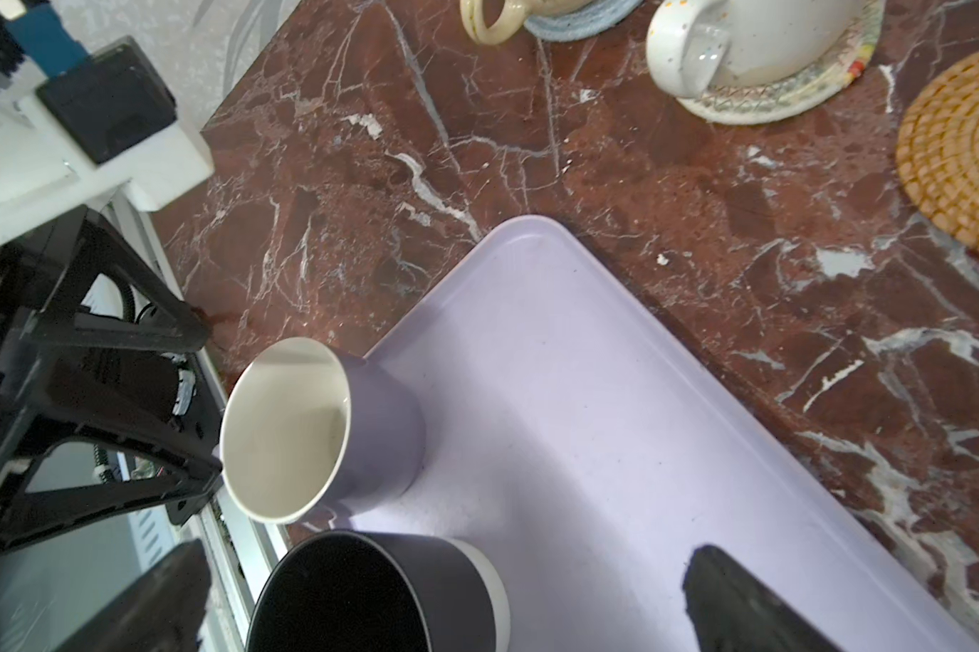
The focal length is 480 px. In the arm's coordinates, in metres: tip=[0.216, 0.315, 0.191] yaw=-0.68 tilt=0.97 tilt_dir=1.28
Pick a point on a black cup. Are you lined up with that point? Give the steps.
Black cup: pixel (365, 616)
Where the gripper would land, going straight down: (605, 530)
Gap right in the picture ≈ -0.119 m
Gap up in the picture ≈ -0.037 m
Picture right, in the arm's axes = (cos(yaw), sin(yaw)) = (cos(-0.68), sin(-0.68)) = (0.778, -0.629)
Picture up, in the arm's axes = (-sin(yaw), cos(yaw)) = (0.629, 0.778)
Move = gap right × picture right + gap up × picture up = -0.119 × (0.778, -0.629) + (-0.037) × (0.629, 0.778) = (-0.116, 0.046) m
Target = tip + move = (0.216, 0.315) + (-0.116, 0.046) = (0.100, 0.361) m
Distance to move = √((-0.116)² + 0.046²) = 0.125 m
Lined up (within 0.02 m)? 0.125 ≥ 0.02, so no
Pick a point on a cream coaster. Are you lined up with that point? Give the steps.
Cream coaster: pixel (810, 90)
Where the gripper would land, going straight down: (605, 530)
Gap right in the picture ≈ 0.133 m
Gap up in the picture ≈ 0.199 m
Picture right, in the arm's axes = (cos(yaw), sin(yaw)) = (cos(-0.68), sin(-0.68)) = (0.778, -0.629)
Picture up, in the arm's axes = (-sin(yaw), cos(yaw)) = (0.629, 0.778)
Move = gap right × picture right + gap up × picture up = 0.133 × (0.778, -0.629) + 0.199 × (0.629, 0.778) = (0.229, 0.071) m
Target = tip + move = (0.216, 0.315) + (0.229, 0.071) = (0.445, 0.386) m
Distance to move = √(0.229² + 0.071²) = 0.240 m
Lined up (within 0.02 m)? 0.240 ≥ 0.02, so no
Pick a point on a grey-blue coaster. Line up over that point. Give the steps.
Grey-blue coaster: pixel (601, 8)
Where the gripper would land, going straight down: (605, 530)
Gap right in the picture ≈ 0.041 m
Gap up in the picture ≈ 0.309 m
Picture right, in the arm's axes = (cos(yaw), sin(yaw)) = (cos(-0.68), sin(-0.68)) = (0.778, -0.629)
Picture up, in the arm's axes = (-sin(yaw), cos(yaw)) = (0.629, 0.778)
Move = gap right × picture right + gap up × picture up = 0.041 × (0.778, -0.629) + 0.309 × (0.629, 0.778) = (0.226, 0.215) m
Target = tip + move = (0.216, 0.315) + (0.226, 0.215) = (0.442, 0.530) m
Distance to move = √(0.226² + 0.215²) = 0.312 m
Lined up already (within 0.02 m)? 0.312 ≥ 0.02, so no
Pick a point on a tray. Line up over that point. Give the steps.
Tray: pixel (587, 379)
Where the gripper would land, going straight down: (605, 530)
Gap right in the picture ≈ 0.000 m
Gap up in the picture ≈ 0.071 m
Picture right, in the arm's axes = (cos(yaw), sin(yaw)) = (cos(-0.68), sin(-0.68)) = (0.778, -0.629)
Picture up, in the arm's axes = (-sin(yaw), cos(yaw)) = (0.629, 0.778)
Move = gap right × picture right + gap up × picture up = 0.000 × (0.778, -0.629) + 0.071 × (0.629, 0.778) = (0.045, 0.055) m
Target = tip + move = (0.216, 0.315) + (0.045, 0.055) = (0.261, 0.370) m
Distance to move = √(0.045² + 0.055²) = 0.071 m
Lined up already (within 0.02 m)? 0.071 ≥ 0.02, so no
